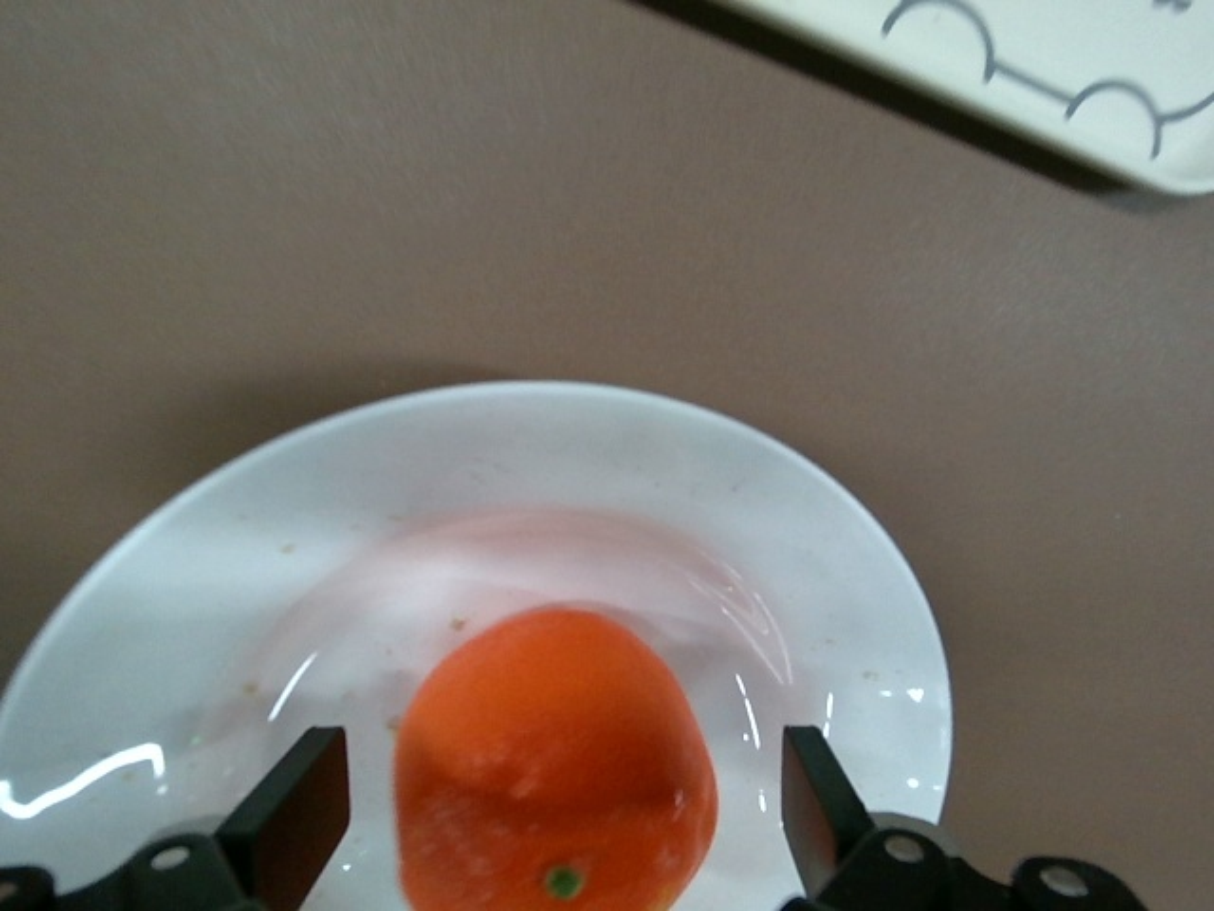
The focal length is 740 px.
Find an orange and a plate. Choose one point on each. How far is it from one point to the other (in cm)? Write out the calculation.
Orange: at (558, 760), depth ~ 14.6 cm
Plate: at (570, 456), depth ~ 16.4 cm
Difference in the image plane ~ 6.1 cm
Depth difference = 16.4 - 14.6 = 1.8 cm
Total distance = sqrt(difference in the image plane**2 + depth difference**2) = sqrt(6.1**2 + 1.8**2) = 6.4 cm
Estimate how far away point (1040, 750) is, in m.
0.257
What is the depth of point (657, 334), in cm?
18.7
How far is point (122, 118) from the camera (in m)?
0.150
